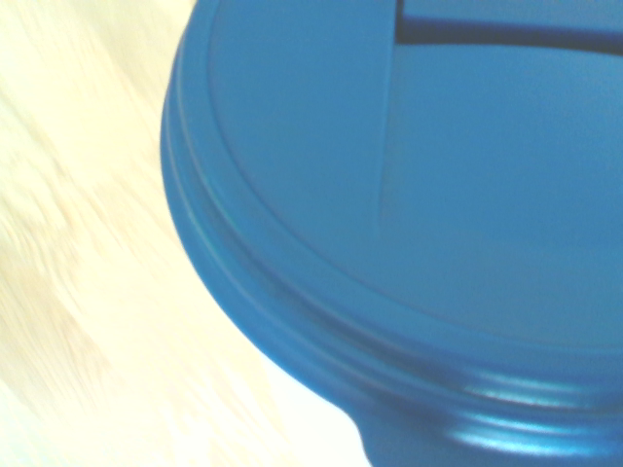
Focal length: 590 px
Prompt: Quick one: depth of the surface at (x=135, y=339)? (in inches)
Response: 12.5 inches

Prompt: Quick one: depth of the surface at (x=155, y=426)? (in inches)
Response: 12.7 inches

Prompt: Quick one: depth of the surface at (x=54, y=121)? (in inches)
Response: 11.9 inches

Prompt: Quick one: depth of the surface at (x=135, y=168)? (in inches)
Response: 12.2 inches

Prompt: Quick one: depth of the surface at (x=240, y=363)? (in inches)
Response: 13.0 inches

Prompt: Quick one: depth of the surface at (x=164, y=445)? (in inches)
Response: 12.8 inches

